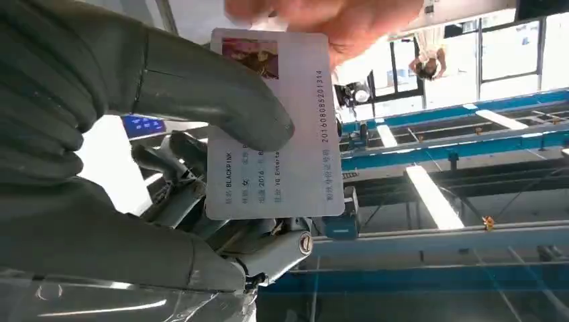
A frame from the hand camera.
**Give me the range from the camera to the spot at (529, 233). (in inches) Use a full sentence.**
Along the camera's viewing axis, the spot at (529, 233) is 76.1 inches out.

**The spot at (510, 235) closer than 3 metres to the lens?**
yes

